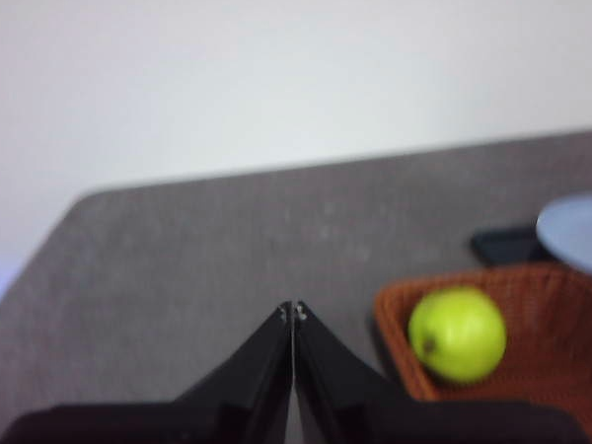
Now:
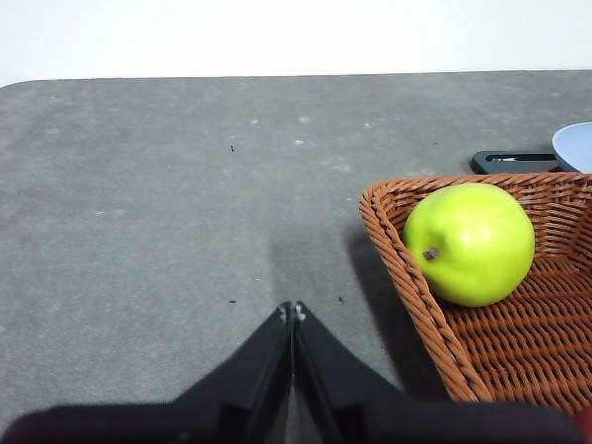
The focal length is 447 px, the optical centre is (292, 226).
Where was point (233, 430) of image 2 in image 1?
on the gripper
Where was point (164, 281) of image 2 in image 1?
hidden
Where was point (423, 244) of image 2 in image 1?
[421, 338]
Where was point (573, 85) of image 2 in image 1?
[567, 151]
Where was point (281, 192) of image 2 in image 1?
[314, 283]
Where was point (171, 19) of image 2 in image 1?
[213, 132]
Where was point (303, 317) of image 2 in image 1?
on the gripper
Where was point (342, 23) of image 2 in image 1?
[355, 119]
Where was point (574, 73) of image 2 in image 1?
[569, 138]
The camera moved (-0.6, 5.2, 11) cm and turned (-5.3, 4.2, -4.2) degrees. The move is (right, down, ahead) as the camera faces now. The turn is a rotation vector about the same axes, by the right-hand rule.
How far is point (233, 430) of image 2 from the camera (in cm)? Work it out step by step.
Same point in image 1: it moves with the camera, so can't triangulate
Estimated depth ≈ 6.2 cm
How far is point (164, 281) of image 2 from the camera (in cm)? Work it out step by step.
Same point in image 1: hidden, so can't triangulate
Estimated depth ≈ 32.1 cm
